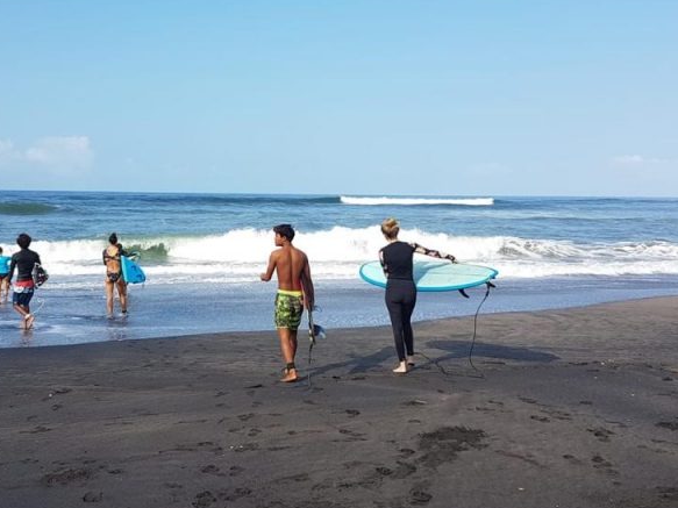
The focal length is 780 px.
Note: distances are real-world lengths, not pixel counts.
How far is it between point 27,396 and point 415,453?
452cm

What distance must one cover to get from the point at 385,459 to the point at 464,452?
68 cm

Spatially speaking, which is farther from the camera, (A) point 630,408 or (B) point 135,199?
(B) point 135,199

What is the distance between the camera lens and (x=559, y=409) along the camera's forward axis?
26.3 feet

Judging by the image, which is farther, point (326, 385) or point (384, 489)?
point (326, 385)

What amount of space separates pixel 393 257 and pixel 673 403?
3334 mm

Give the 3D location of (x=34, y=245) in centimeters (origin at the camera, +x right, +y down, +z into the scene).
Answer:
(-1229, -31, 3059)

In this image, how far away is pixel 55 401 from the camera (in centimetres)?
821

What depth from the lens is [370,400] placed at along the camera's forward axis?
324 inches

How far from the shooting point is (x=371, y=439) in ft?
22.2

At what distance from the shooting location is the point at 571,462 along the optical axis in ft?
21.1

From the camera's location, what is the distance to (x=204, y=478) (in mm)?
5816

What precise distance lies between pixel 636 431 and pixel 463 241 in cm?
2537

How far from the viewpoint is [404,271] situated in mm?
9586

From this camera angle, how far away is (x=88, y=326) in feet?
45.5

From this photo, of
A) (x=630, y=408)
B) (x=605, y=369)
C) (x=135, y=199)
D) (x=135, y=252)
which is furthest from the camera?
(x=135, y=199)

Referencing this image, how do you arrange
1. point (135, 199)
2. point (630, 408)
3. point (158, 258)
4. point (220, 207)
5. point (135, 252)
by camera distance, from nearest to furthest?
1. point (630, 408)
2. point (135, 252)
3. point (158, 258)
4. point (220, 207)
5. point (135, 199)

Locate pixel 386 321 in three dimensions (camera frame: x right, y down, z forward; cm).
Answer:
(86, 124, 1465)

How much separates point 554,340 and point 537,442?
608 cm

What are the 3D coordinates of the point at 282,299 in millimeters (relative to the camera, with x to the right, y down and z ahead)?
(-683, 534, 9248)

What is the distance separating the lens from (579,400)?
8.49 metres

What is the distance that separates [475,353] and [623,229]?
117 ft

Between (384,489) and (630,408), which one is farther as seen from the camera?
(630,408)
